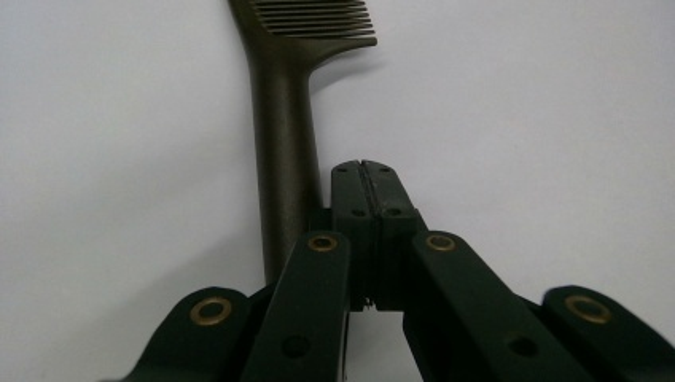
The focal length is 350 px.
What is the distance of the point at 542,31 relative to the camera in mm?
147

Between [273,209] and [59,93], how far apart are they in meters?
0.09

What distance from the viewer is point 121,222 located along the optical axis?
108 millimetres

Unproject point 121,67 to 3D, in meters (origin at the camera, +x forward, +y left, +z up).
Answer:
(0.122, 0.077, 0.044)

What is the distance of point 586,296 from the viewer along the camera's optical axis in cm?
6.0

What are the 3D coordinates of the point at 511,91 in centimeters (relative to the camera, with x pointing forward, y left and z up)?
(13.7, -6.9, 4.0)

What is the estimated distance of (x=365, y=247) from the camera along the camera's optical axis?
0.260ft

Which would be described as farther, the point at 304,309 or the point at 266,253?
the point at 266,253

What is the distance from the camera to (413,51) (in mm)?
137

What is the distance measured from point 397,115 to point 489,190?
4.3 centimetres

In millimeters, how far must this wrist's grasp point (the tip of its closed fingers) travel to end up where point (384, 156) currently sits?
20

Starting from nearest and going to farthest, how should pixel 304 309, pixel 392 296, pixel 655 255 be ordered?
1. pixel 304 309
2. pixel 392 296
3. pixel 655 255

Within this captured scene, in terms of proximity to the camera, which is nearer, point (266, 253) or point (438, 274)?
point (438, 274)

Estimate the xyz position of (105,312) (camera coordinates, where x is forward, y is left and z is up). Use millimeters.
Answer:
(101, 68, -36)

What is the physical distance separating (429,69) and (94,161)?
0.12 m

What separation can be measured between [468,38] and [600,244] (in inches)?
3.67

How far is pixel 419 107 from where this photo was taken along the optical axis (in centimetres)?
13.0

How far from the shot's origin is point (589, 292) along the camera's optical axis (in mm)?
61

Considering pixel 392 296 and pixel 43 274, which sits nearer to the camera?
pixel 392 296

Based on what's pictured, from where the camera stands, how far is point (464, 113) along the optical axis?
0.13 meters

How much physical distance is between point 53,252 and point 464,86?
5.96 inches

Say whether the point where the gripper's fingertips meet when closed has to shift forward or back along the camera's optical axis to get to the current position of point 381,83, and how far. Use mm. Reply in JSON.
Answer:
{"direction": "forward", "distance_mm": 20}

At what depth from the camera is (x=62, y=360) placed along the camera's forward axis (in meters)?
0.10

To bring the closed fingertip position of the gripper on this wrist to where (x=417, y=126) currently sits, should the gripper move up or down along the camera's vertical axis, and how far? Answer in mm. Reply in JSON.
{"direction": "up", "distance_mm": 26}

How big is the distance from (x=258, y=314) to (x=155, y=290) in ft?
0.19

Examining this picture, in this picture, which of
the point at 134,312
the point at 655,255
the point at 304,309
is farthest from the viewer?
the point at 655,255

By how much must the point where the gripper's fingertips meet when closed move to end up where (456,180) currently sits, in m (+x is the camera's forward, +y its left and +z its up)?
(0.013, -0.033, 0.006)
